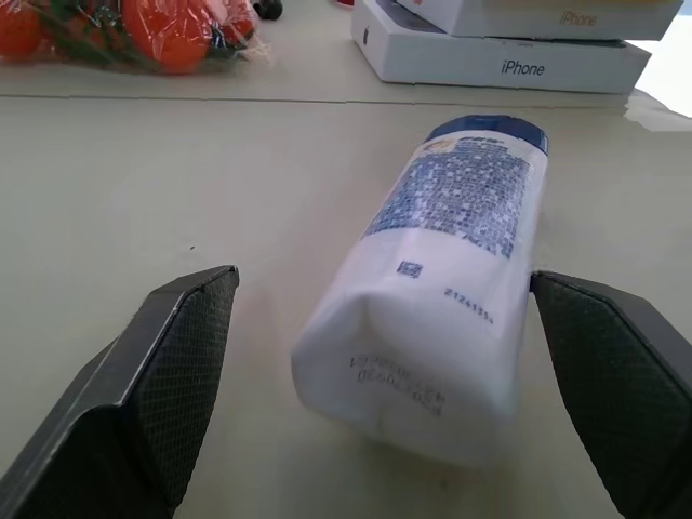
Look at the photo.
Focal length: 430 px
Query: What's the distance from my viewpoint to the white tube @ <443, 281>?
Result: 8.0 cm
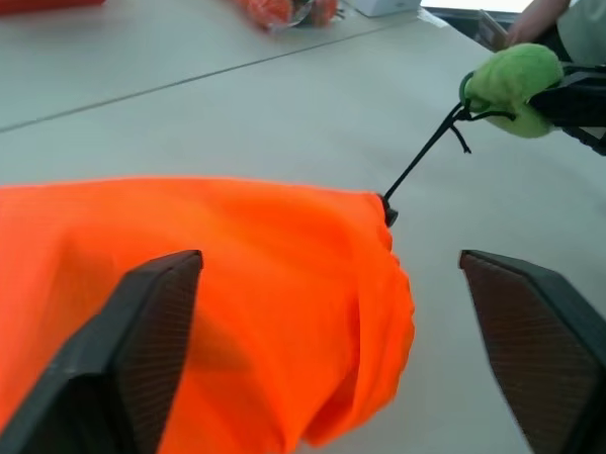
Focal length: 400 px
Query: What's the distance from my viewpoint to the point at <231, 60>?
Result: 36.4 cm
